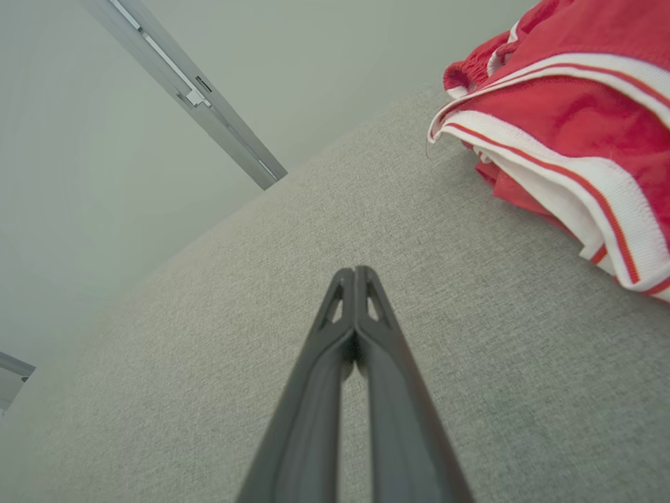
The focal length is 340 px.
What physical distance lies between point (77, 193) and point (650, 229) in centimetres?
94.5

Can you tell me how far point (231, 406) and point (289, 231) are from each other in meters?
0.156

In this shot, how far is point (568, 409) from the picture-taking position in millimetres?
132

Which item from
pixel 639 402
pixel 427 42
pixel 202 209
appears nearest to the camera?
pixel 639 402

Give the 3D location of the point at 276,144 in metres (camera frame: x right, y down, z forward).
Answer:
(-0.130, -0.238, 0.767)

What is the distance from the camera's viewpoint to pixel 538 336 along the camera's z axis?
0.151 metres

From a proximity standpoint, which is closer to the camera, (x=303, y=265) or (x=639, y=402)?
(x=639, y=402)

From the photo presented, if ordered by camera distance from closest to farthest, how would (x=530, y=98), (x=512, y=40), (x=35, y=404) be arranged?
(x=530, y=98) < (x=512, y=40) < (x=35, y=404)

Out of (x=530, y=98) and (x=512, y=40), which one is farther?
(x=512, y=40)

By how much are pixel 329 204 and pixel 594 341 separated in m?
0.226

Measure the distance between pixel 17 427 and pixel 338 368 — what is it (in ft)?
1.974

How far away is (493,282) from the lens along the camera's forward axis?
17.7 centimetres

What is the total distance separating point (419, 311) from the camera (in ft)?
0.628

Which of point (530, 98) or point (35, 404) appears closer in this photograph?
point (530, 98)

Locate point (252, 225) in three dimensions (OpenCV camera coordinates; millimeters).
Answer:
(-93, -29, 392)

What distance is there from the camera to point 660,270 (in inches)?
4.74

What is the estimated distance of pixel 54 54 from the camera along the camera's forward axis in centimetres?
60.3

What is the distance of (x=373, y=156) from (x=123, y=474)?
1.079 ft

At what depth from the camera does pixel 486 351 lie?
0.161 m

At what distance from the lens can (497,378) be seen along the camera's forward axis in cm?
15.1

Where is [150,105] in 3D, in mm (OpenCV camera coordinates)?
(-366, -290, 682)

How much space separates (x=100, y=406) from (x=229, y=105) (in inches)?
22.95

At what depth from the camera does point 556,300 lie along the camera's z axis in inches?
6.12
